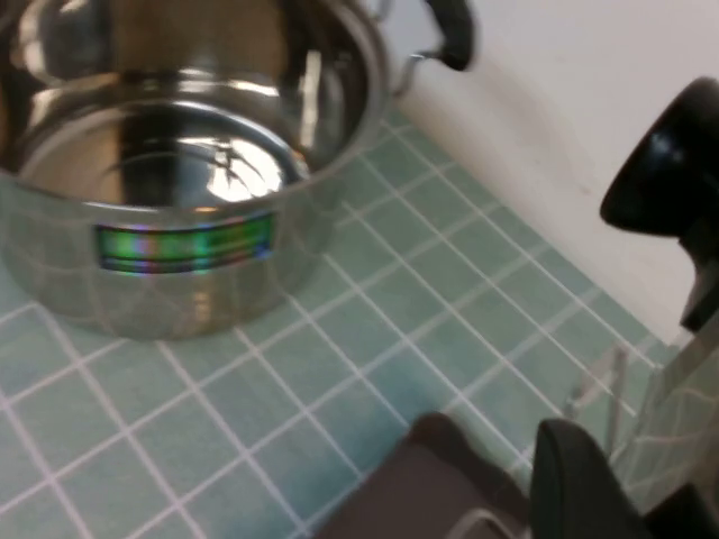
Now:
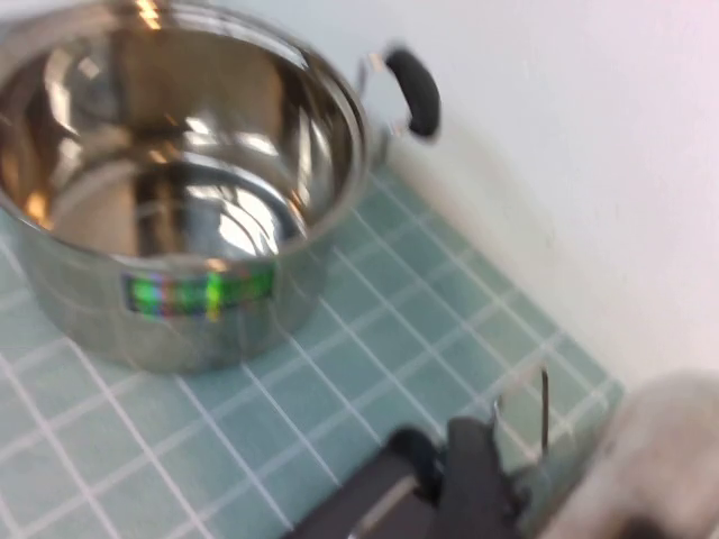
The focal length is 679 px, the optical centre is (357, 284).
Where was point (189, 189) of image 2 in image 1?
[179, 137]
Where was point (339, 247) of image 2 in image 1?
[348, 200]
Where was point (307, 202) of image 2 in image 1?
[312, 148]
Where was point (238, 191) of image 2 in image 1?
[234, 139]
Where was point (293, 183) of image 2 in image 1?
[297, 128]
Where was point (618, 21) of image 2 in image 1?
out of view
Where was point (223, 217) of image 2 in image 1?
[216, 167]
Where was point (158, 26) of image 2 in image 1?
out of view
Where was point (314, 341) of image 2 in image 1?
[318, 302]
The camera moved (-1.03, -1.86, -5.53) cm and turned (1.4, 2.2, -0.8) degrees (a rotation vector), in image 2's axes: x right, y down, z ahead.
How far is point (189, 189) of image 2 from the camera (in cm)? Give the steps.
In image 1: (179, 137)
Lens distortion: small
With the camera's turn undone = (179, 137) rotated by (-1.4, -2.2, 0.8) degrees = (154, 150)
Parallax in y = 150 - 189 = -39 px
Pixels from centre = 150 - 284 = -134 px
Depth = (focal length × move down - pixels from centre × move ahead) / parallax = (679 × (-1.86) - (-134) × (-5.53)) / (-39) = (-1262.94 - 741.02) / (-39) = -2003.96 / (-39) = 51.4 cm
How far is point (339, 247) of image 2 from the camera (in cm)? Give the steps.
In image 1: (348, 200)
Lens distortion: small
With the camera's turn undone = (348, 200) rotated by (-1.4, -2.2, 0.8) degrees = (323, 216)
Parallax in y = 216 - 247 = -31 px
Pixels from centre = 216 - 284 = -68 px
Depth = (focal length × move down - pixels from centre × move ahead) / parallax = (679 × (-1.86) - (-68) × (-5.53)) / (-31) = (-1262.94 - 376.04) / (-31) = -1638.98 / (-31) = 52.9 cm
